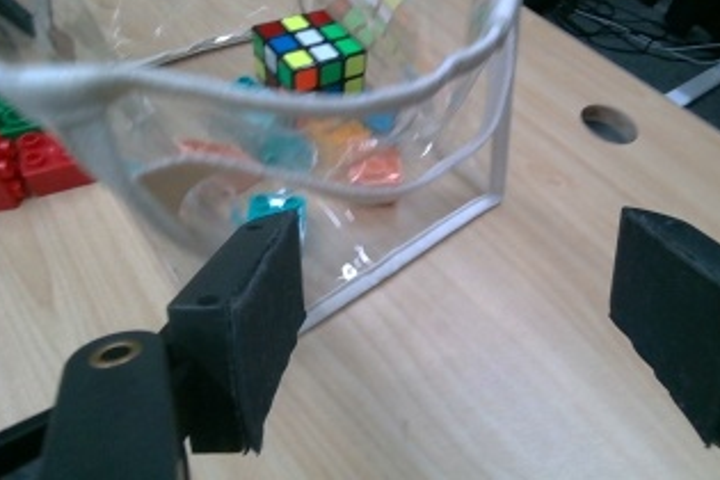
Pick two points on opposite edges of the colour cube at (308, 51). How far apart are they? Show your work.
Physical span ≈ 7.2 cm
Endpoints: (254, 51), (364, 51)
Apparent span = 364 - 254 = 110 px
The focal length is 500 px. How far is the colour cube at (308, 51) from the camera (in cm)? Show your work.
Depth = focal length · physical span / apparent span = 500 · 7.2 / 110 = 32.7 cm
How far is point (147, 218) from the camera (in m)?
0.13
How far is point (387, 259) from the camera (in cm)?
29.0
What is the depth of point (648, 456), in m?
0.25
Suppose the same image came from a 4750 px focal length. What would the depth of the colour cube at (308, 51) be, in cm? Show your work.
Depth = focal length · physical span / apparent span = 4750 · 7.2 / 110 = 310.9 cm
